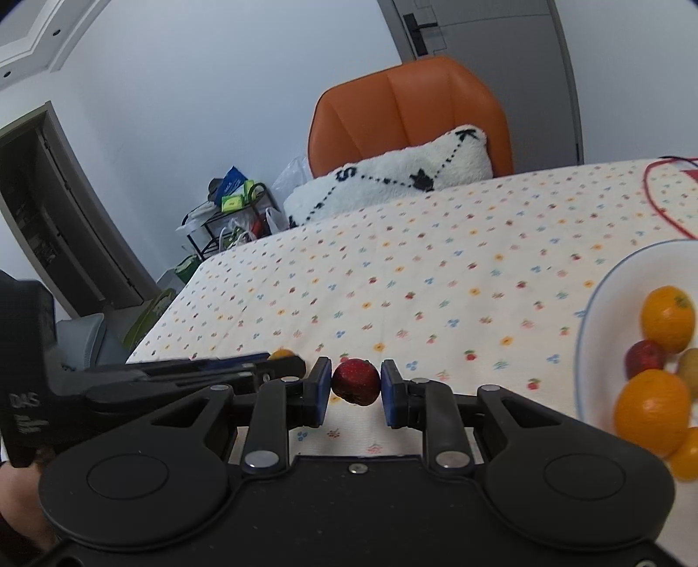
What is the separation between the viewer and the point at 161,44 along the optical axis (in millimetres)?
1288

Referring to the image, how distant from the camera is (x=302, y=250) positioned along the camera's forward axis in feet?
1.249

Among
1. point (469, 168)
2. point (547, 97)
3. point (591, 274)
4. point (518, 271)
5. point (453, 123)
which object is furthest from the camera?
point (547, 97)

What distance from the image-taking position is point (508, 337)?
7.43 inches

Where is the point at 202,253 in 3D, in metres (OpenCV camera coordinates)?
(-1.080, -0.242, 2.066)

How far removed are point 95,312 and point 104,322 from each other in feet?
7.010

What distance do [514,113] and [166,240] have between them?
8.519 feet

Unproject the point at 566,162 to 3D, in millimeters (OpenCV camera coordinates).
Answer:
(1173, -707, 1457)

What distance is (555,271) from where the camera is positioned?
0.213m

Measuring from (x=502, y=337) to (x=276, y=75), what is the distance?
1.792 meters

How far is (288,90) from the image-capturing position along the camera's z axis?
1490 millimetres

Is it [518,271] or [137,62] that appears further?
[137,62]

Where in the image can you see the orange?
(282, 352)

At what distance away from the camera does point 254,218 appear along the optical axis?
185.1cm

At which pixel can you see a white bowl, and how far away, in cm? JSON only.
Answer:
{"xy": [585, 332], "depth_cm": 12.8}

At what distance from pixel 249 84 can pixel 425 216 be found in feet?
5.550

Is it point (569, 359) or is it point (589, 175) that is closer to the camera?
point (569, 359)

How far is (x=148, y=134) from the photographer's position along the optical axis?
170.6 cm

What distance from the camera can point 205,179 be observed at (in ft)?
6.246

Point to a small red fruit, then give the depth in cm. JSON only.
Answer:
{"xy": [356, 382], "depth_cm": 12.2}
